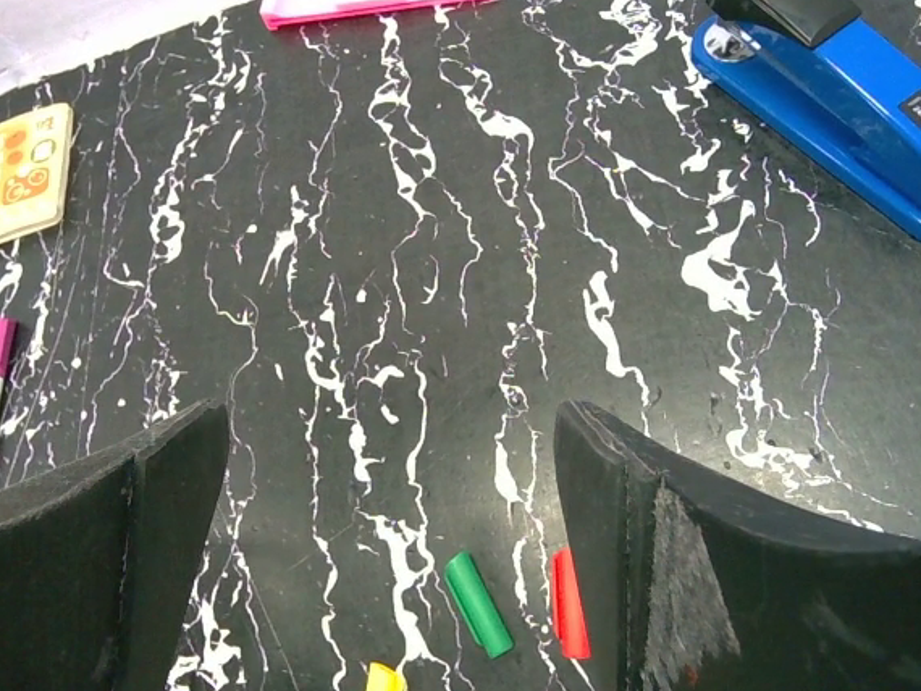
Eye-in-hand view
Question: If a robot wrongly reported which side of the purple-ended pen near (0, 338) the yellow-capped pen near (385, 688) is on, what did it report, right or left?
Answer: left

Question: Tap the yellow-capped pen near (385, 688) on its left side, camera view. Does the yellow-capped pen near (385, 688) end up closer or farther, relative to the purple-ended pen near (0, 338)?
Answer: farther

